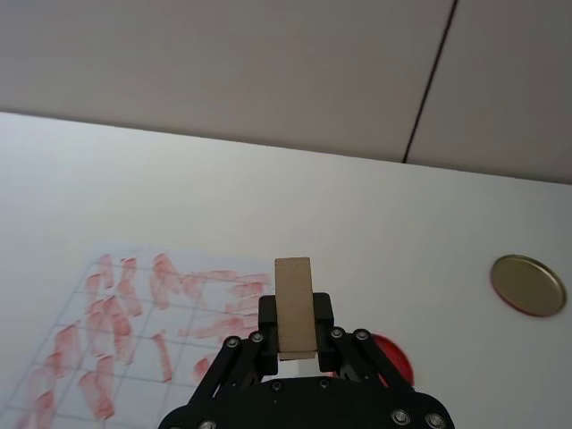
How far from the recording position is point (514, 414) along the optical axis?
27.2 cm

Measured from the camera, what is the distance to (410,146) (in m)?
0.44

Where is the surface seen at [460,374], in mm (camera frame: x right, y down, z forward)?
(147, 134, 291)

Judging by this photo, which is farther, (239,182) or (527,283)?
(239,182)

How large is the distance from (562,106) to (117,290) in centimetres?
49.2

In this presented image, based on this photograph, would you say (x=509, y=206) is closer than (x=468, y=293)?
No

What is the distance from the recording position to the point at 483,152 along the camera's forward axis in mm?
427

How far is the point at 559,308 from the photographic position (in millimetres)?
327

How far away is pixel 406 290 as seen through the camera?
0.34 meters

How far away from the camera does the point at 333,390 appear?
0.12 m

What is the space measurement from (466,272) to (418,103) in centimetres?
19.1

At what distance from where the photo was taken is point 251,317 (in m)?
0.32

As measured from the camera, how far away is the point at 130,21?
0.38 m

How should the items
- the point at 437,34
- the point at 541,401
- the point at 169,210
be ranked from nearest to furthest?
the point at 541,401 → the point at 437,34 → the point at 169,210

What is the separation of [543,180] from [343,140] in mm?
259

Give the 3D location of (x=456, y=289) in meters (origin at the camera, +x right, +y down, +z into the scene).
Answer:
(0.169, 0.073, 0.343)

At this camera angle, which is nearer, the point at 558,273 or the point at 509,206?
the point at 558,273

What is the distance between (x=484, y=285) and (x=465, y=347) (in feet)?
0.24

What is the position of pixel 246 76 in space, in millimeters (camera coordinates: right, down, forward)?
(-44, -161, 408)

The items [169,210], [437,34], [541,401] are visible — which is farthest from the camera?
[169,210]

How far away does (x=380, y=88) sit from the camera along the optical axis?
390mm

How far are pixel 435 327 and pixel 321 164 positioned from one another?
229 millimetres

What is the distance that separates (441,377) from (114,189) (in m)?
0.39
